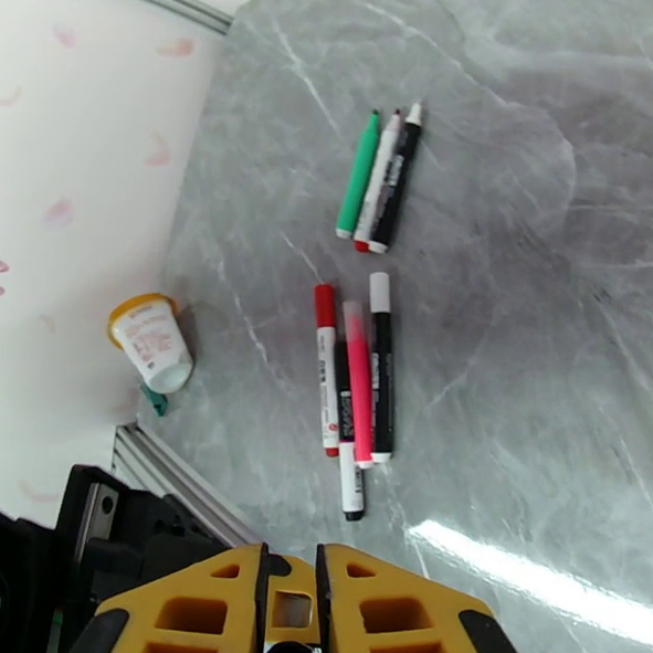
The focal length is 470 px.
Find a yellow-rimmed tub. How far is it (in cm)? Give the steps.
Position in the image: (151, 343)
Endpoints: (134, 297), (167, 394)
Span in the image = √((167 − 134)² + (394 − 297)²) = 102 px
True span ≈ 12.9 cm
Distance from the camera = focal length × true span / span in the image = 470 × 12.9 / 102 = 59.4 cm
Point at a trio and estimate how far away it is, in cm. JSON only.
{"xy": [378, 185], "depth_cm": 36.5}
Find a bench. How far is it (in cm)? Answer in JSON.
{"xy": [555, 378], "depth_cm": 25.5}
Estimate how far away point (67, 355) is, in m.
0.674
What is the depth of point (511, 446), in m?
0.272
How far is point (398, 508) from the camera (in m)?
0.329
